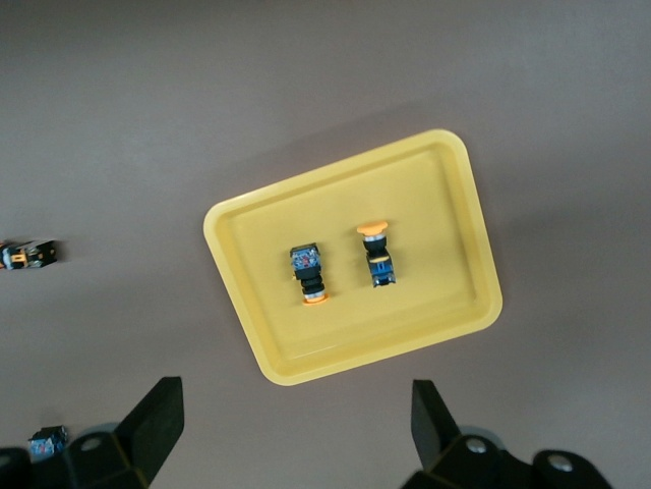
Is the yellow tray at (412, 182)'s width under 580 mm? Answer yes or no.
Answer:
yes
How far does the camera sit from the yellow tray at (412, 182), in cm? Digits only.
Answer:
49.8
